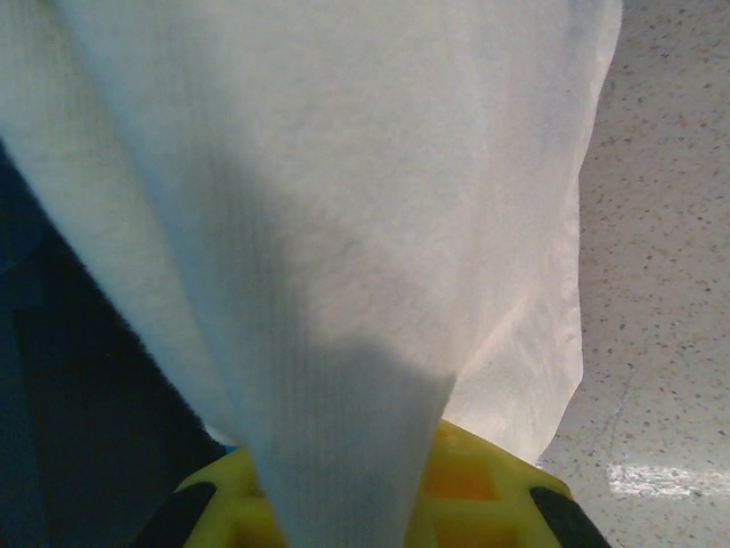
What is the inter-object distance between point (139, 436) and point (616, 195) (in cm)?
41.1

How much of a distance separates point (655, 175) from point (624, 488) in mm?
214

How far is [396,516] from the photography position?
2.17 inches

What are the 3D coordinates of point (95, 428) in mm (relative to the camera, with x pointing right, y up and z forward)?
(-207, -119, 337)

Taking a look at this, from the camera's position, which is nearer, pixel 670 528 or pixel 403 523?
pixel 403 523

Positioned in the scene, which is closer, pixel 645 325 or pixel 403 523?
pixel 403 523

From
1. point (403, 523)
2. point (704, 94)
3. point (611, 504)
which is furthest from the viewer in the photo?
point (611, 504)

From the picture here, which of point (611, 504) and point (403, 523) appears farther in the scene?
point (611, 504)

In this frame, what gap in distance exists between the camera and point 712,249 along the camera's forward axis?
27.7cm

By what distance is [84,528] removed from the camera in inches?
12.67

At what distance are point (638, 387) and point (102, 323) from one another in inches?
15.85

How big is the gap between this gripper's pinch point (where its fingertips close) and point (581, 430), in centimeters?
28.0

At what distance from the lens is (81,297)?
343 millimetres

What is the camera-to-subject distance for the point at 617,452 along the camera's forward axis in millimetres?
306

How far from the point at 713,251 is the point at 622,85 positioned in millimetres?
122

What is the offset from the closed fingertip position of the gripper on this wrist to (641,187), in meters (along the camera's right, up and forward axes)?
(0.181, 0.090, 0.196)

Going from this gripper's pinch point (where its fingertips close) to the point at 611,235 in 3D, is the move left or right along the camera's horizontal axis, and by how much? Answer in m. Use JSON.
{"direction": "right", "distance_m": 0.166}

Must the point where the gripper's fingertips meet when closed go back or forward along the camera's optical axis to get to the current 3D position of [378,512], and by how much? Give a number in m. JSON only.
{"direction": "back", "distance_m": 0.034}

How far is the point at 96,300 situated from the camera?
35.3 centimetres

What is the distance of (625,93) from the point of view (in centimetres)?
28.9

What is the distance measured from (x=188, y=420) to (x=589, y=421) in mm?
342

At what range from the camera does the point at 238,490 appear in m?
0.062

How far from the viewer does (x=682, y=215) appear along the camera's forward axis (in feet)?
0.924

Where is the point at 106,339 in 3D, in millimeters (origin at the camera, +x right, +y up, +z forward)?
(-209, -54, 356)

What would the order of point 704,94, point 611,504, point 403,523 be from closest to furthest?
point 403,523 → point 704,94 → point 611,504

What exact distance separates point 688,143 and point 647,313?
11.1 cm

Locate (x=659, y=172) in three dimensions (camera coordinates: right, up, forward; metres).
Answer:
(0.191, 0.065, 0.285)
